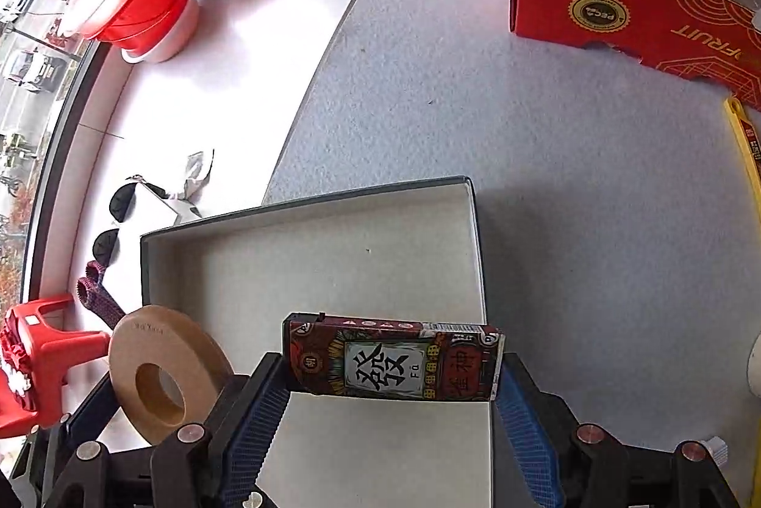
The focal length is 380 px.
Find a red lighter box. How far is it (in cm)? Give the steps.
Position in the image: (361, 357)
Opposite edges: (283, 351), (500, 365)
Apparent span = √((500 − 283)² + (365 − 351)²) = 217 px
True span ≈ 6.4 cm
Depth = focal length × true span / apparent span = 380 × 6.4 / 217 = 11.2 cm
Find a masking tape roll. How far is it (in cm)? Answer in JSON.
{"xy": [155, 338], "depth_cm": 14.3}
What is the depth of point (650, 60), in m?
0.165
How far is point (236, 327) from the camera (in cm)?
22.0
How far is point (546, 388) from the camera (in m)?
0.185
